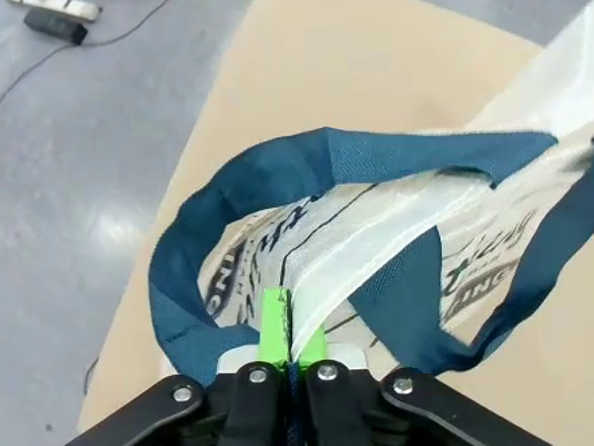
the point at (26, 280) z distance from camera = 1.4 m
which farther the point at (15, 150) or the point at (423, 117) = the point at (15, 150)
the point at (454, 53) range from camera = 0.5 m
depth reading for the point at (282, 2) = 0.5 m
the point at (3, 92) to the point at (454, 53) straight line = 1.7 m
